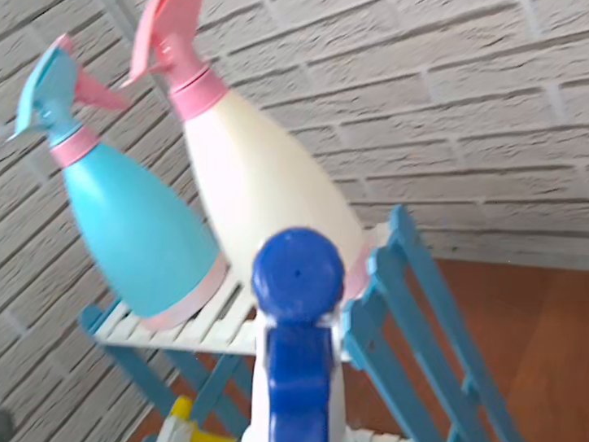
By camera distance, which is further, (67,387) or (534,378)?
(67,387)

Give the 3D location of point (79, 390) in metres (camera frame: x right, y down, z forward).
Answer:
(-0.331, 0.240, 0.866)

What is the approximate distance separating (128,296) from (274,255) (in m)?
0.358

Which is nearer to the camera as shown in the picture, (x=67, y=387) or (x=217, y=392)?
(x=217, y=392)

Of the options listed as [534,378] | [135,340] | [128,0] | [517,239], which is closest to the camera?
[135,340]

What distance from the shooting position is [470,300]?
71.0 centimetres

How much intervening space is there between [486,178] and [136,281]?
43.7cm

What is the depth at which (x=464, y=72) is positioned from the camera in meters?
0.584

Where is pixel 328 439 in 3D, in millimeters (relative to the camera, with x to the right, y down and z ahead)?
(5, 31, 86)

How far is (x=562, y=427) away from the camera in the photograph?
525mm

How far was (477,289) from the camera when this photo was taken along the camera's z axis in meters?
0.720

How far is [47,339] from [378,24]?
0.635 metres

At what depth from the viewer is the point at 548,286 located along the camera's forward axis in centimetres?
66.1

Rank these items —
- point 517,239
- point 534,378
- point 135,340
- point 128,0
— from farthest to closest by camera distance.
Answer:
point 128,0
point 517,239
point 534,378
point 135,340

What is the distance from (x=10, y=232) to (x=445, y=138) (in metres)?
0.618

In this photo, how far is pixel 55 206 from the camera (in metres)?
0.843

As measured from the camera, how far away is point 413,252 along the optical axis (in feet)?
1.261

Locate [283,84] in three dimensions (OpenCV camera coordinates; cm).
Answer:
(-1.6, -18.0, 75.4)

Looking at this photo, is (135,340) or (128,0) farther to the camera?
(128,0)

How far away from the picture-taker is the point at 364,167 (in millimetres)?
770

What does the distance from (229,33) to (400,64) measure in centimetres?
26.2

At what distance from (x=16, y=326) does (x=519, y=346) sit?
0.677 metres

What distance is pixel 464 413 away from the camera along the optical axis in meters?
0.410
